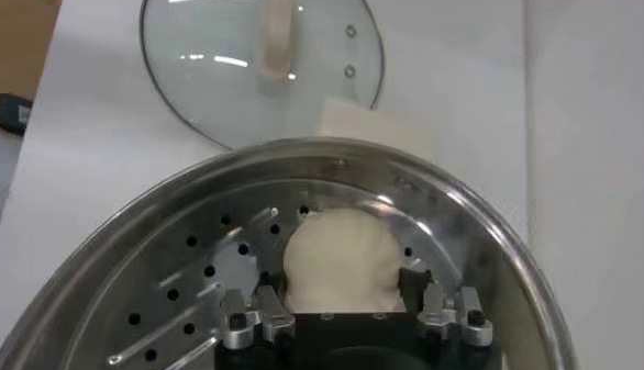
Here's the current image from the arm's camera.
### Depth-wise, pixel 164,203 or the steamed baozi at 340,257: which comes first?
Pixel 164,203 is nearer.

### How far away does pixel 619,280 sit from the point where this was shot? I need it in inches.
15.1 in from the camera.

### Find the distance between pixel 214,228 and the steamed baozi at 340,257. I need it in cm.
They're about 8.1 cm apart.

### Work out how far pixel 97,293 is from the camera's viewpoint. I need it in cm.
Maybe 19.6 cm.

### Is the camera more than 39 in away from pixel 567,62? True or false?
False.

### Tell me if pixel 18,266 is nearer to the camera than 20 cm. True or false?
False.

